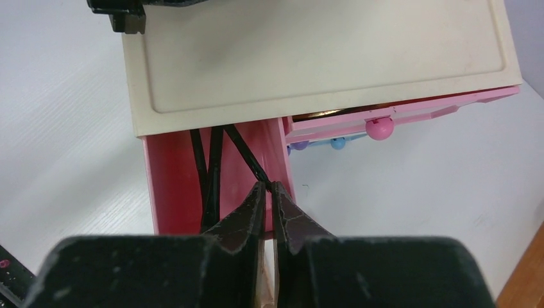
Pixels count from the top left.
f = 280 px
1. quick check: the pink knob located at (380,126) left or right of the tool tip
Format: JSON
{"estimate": "right"}
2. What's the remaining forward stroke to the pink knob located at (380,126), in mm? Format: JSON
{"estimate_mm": 55}
